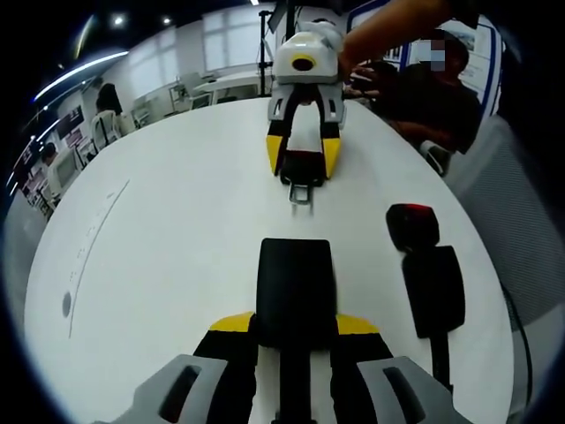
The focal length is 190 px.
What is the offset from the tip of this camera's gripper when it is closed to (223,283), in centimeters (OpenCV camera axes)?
(-5.9, -1.2, 2.4)

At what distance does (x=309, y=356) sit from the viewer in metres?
0.103

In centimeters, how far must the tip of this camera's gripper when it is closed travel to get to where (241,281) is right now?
5.3

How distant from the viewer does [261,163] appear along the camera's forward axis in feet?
0.802

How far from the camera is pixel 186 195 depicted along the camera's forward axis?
0.683ft

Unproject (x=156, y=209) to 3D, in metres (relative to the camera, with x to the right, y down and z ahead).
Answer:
(-0.174, -0.022, 0.194)

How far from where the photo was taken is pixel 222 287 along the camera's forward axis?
0.138 m

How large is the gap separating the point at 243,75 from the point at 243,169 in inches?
80.96

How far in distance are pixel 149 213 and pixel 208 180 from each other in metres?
0.093

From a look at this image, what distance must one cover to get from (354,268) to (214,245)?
5.00 inches

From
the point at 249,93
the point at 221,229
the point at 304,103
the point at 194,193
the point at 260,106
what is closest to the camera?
the point at 221,229

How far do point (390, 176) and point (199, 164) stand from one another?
11.26 inches

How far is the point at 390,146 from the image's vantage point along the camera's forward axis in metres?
0.297

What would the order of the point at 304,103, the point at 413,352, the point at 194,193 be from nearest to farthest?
the point at 413,352 → the point at 194,193 → the point at 304,103

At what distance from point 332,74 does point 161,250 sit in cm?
27.5

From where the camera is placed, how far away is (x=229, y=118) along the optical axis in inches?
15.32

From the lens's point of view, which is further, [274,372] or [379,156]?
[379,156]

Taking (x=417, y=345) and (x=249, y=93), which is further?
(x=249, y=93)

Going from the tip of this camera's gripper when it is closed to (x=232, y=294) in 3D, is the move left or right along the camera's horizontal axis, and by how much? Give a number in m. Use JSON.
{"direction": "left", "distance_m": 0.050}

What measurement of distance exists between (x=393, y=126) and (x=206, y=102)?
6.584 feet

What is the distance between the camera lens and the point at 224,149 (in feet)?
0.915

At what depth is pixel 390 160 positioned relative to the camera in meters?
0.261

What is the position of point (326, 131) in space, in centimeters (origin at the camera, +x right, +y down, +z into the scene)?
(4.1, -11.4, 20.0)

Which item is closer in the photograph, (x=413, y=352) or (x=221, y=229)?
(x=413, y=352)

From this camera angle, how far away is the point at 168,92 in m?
2.694

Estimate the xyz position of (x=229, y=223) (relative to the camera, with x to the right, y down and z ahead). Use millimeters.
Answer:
(-63, -4, 179)

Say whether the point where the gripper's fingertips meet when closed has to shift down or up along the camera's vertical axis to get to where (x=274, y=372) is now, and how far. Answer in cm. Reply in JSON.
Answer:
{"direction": "down", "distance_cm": 4.0}
